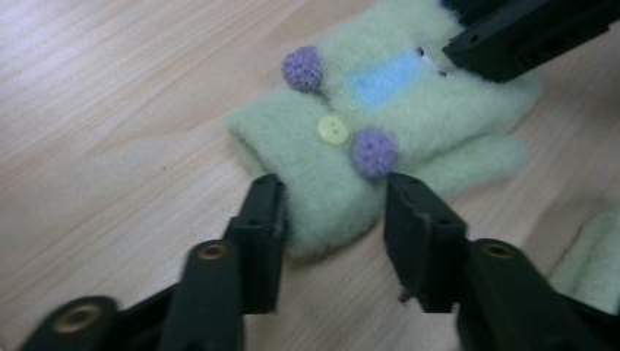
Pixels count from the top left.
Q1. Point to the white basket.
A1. Not in the image.

Q2. How far into the scene is the yellow button, counting from the camera in millimetres?
A2. 107

